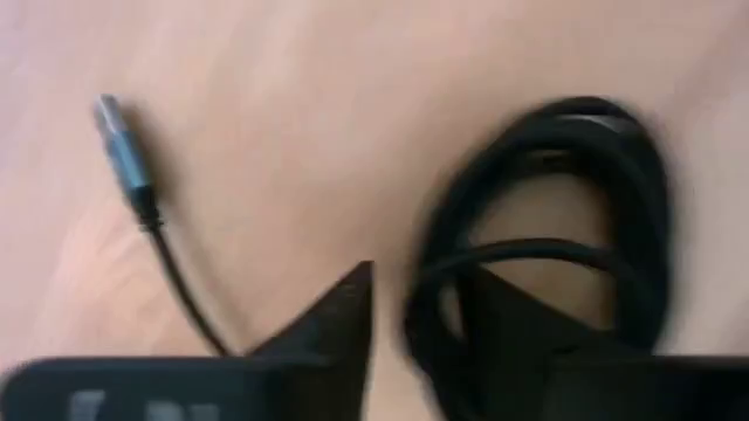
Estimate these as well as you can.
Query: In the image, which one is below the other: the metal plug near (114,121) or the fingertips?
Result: the fingertips
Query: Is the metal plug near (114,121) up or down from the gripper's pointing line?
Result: up
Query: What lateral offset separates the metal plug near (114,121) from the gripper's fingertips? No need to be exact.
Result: left: 9 cm
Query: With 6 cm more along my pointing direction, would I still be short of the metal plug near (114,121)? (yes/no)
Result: no
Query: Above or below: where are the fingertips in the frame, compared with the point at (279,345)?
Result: above
